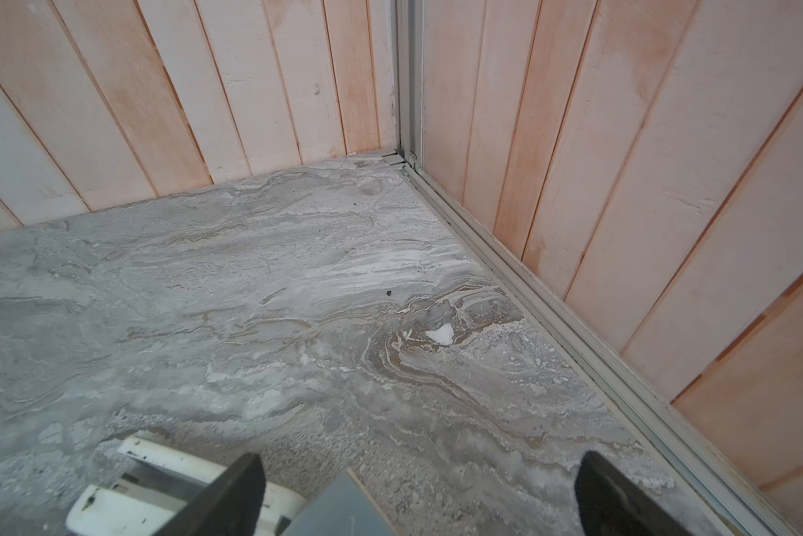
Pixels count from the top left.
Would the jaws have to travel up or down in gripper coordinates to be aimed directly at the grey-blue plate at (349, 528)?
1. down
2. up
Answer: 1.
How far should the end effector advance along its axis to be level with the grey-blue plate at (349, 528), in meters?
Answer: 0.014 meters
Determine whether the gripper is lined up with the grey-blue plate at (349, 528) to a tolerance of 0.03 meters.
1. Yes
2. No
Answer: 2.
